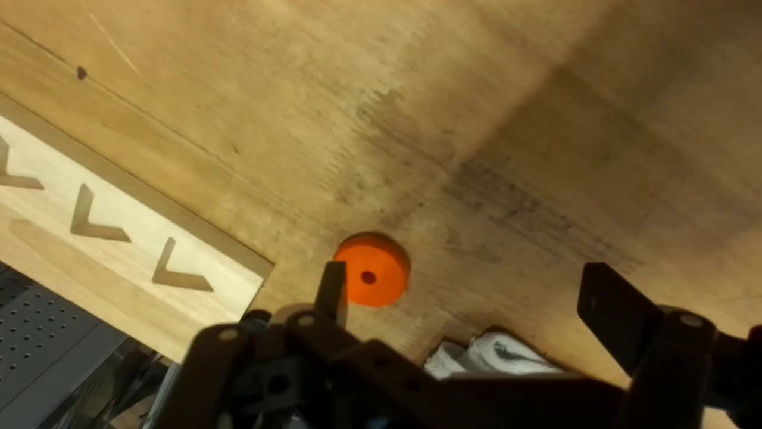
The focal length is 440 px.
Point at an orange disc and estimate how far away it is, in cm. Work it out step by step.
Position in the image: (374, 257)
Endpoints: (361, 234), (388, 304)
Size in pixels = sqrt((388 - 361)^2 + (304 - 234)^2) = 75 px
Real size: about 3.7 cm
Depth = focal length * real size / size in pixels = 440 * 3.7 / 75 = 21.7 cm
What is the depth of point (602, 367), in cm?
21.5
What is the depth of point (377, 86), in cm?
17.6
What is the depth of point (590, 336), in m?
0.21
